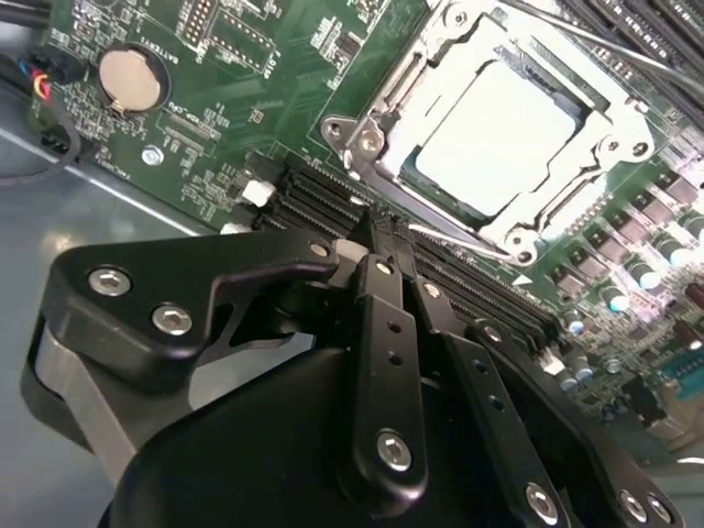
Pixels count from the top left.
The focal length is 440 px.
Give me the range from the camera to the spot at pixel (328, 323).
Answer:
0.113 m
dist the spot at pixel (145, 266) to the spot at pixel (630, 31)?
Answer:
0.153 m
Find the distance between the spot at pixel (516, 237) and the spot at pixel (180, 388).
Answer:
0.140 m
